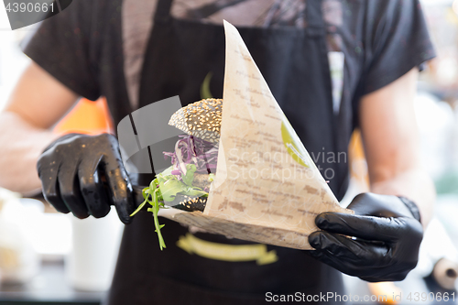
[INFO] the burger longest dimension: 14.8 centimeters.
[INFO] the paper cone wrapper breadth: 14.7 centimeters.
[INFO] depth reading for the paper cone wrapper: 41.5 centimeters.
